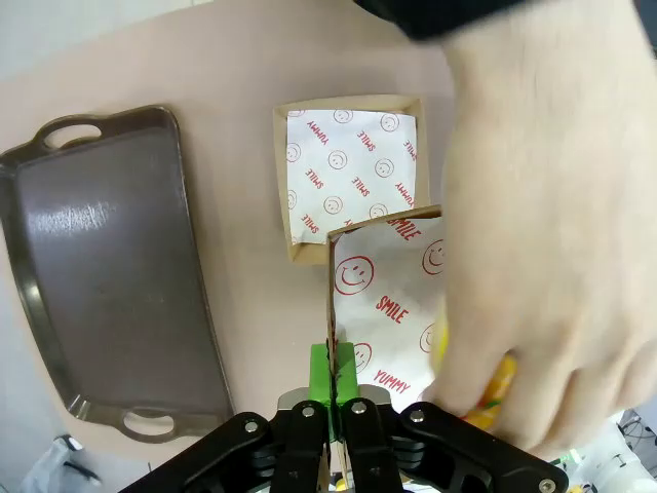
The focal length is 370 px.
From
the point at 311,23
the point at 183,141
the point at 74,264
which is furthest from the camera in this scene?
the point at 74,264

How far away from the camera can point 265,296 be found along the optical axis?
0.387 metres

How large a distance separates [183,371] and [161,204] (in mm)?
202

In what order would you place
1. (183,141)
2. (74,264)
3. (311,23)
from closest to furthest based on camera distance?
1. (311,23)
2. (183,141)
3. (74,264)

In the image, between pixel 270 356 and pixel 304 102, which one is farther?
pixel 270 356

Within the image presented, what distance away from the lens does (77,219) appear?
36.1 centimetres

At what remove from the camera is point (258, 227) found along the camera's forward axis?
1.201ft

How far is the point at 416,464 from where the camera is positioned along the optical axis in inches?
3.68

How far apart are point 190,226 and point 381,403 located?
29.8 cm

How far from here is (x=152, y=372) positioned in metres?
0.416

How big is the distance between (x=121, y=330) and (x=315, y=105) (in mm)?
341

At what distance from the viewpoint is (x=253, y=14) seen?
0.306 meters

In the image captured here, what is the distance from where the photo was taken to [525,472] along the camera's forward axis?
6.8 cm

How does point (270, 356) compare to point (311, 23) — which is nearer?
point (311, 23)

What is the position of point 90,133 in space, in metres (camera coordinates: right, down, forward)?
(-0.257, -0.129, 0.332)

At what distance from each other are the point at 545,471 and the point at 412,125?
0.316m

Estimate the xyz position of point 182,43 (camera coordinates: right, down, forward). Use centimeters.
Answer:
(-14.6, -20.9, 31.3)

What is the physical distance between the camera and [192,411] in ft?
1.420

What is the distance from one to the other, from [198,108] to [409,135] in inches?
8.10

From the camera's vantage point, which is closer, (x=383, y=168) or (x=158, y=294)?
(x=383, y=168)

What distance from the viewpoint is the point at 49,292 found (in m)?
0.390

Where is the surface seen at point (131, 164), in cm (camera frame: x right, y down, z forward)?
(-20.5, -9.1, 34.4)

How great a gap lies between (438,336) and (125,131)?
35.1 cm
